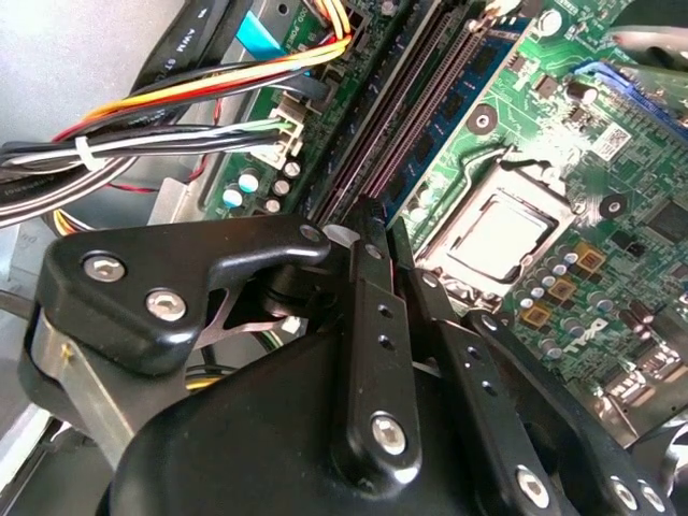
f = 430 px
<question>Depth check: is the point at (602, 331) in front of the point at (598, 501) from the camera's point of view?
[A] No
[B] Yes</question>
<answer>[A]</answer>
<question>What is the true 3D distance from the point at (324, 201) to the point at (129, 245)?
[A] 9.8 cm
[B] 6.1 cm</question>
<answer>[A]</answer>
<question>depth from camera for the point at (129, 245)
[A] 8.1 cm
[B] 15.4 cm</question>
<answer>[A]</answer>
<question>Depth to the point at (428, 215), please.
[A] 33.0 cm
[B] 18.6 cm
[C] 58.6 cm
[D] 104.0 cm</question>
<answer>[B]</answer>
